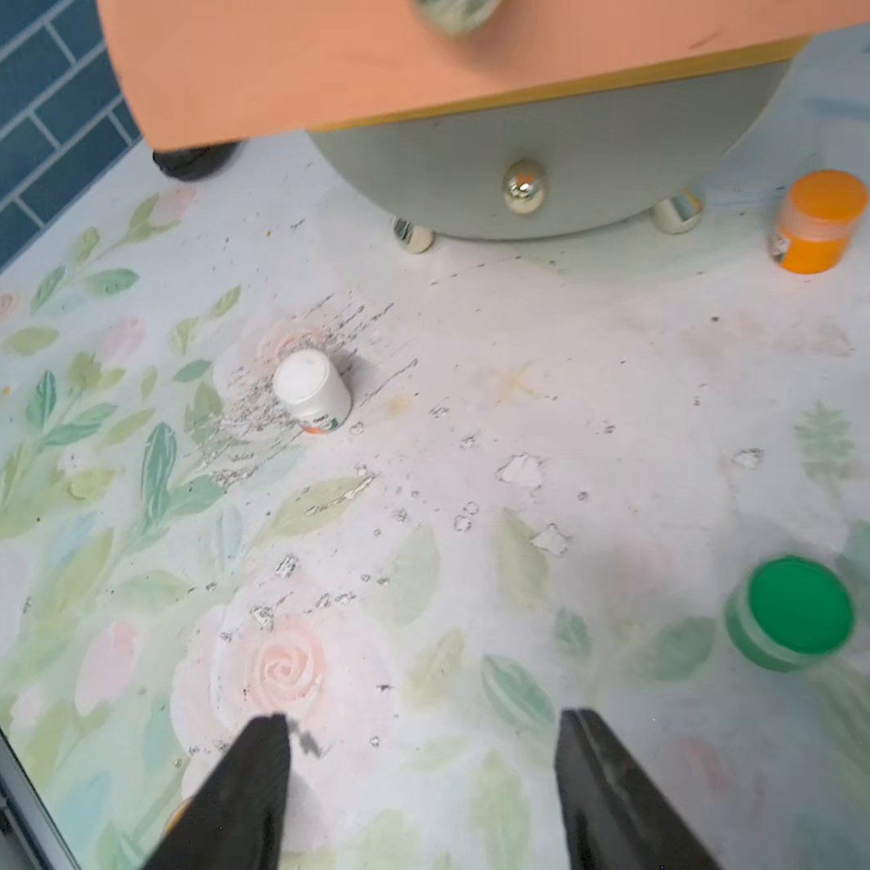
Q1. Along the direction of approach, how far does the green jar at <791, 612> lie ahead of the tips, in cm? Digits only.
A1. 8.1

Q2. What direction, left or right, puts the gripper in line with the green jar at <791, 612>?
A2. right

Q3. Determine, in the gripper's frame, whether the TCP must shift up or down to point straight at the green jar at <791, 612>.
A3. down

